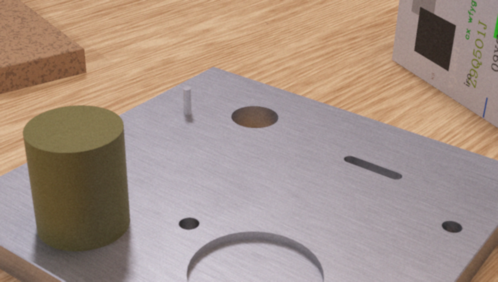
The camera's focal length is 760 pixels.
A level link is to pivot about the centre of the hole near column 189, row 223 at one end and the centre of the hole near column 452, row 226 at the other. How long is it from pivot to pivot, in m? 0.113
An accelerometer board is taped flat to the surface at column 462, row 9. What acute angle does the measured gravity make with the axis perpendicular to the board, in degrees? 90
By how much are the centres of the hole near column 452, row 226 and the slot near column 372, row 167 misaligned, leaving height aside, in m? 0.055
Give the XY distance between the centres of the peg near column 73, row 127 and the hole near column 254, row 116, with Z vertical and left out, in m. 0.124
